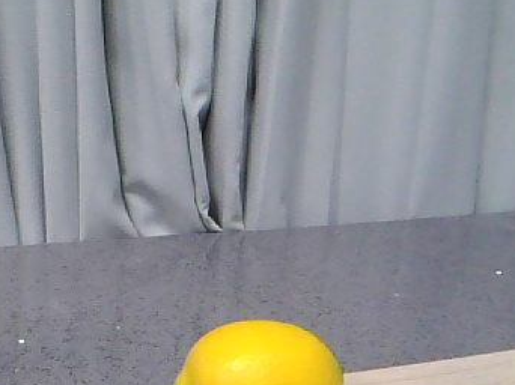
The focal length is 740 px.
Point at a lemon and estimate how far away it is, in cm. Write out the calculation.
Location: (256, 376)
Edge pixels: (175, 383), (342, 383)
Span in pixels = 342 − 175 = 167 px
Actual span ≈ 8.6 cm
Depth = focal length × actual span ÷ span in pixels = 740 × 8.6 ÷ 167 = 38.1 cm
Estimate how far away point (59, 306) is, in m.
0.59
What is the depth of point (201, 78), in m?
0.69
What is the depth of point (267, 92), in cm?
73.1
